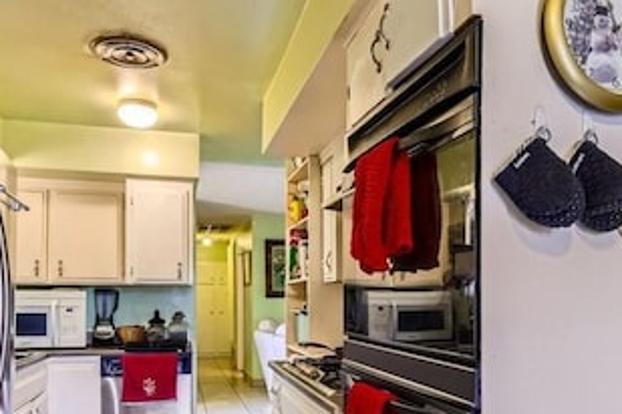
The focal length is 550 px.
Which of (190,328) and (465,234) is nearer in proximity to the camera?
(465,234)

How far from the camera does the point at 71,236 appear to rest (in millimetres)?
4068

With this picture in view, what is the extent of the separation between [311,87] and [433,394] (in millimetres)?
1523

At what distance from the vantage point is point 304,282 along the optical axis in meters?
3.46

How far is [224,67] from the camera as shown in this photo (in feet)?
9.83

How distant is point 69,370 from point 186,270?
1066 millimetres

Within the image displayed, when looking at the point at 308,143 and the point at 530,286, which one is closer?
the point at 530,286

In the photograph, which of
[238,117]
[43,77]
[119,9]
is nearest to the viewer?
[119,9]

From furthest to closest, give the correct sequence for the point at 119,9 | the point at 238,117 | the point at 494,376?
the point at 238,117 > the point at 119,9 > the point at 494,376

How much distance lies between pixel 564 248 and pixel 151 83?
2620 mm

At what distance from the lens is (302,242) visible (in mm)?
3539

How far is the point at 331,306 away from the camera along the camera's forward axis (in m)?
3.10

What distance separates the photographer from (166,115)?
148 inches

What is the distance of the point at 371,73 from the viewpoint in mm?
1664

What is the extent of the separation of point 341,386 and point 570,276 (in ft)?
3.23

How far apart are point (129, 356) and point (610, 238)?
10.6ft

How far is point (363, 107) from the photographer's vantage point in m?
1.72

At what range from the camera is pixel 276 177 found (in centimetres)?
550

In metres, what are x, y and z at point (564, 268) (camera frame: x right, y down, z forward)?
(0.53, 0.13, 1.15)

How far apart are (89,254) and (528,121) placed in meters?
3.61

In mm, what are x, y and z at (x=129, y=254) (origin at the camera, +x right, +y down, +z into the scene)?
(-1325, 360, 4013)

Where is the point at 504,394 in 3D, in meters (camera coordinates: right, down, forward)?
(0.38, 0.37, 1.05)
